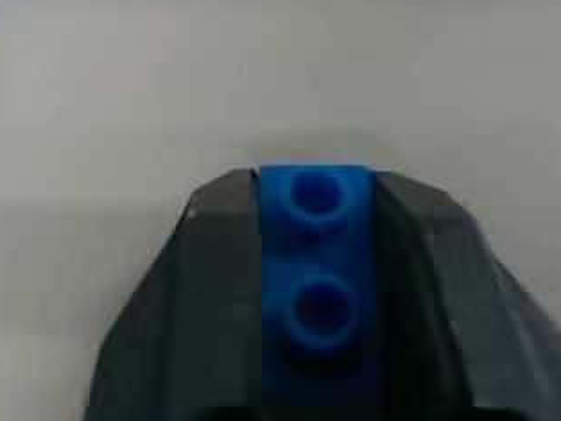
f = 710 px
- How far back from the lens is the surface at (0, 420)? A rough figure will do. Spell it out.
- nine centimetres
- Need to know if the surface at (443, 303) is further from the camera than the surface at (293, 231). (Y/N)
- N
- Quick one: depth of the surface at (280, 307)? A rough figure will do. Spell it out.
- eight centimetres
